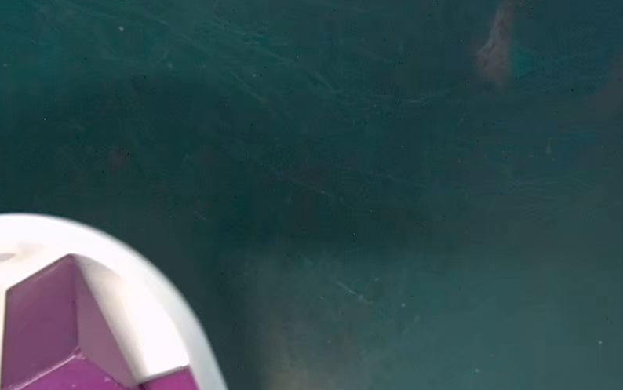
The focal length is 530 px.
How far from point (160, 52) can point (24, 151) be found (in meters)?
0.057

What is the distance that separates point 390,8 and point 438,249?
7.9 cm

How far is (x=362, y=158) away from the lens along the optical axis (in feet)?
0.638

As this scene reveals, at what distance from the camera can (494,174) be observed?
202mm

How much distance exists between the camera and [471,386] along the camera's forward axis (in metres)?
0.199

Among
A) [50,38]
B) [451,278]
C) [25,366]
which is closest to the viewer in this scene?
[25,366]

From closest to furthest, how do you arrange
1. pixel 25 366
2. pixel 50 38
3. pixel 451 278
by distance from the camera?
pixel 25 366 < pixel 50 38 < pixel 451 278

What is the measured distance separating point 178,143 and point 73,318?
6.9 centimetres

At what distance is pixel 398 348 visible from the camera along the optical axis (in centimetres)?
19.5

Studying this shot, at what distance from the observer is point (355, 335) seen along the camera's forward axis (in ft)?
0.630

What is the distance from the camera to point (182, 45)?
0.185 m

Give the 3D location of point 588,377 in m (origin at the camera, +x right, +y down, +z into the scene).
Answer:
(0.098, 0.063, 0.206)

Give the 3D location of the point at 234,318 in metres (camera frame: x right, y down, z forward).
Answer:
(-0.028, 0.042, 0.185)

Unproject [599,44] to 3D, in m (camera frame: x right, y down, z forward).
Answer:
(0.096, -0.046, 0.210)

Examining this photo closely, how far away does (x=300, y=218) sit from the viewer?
0.624 ft

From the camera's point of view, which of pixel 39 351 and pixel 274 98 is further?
pixel 274 98

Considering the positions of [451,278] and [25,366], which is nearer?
[25,366]

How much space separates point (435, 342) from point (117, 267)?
0.125 meters

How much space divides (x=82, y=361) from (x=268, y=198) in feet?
0.270

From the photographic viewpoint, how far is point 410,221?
0.645 feet

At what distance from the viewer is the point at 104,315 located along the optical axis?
0.161m

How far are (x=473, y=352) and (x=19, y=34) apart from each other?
7.56 inches
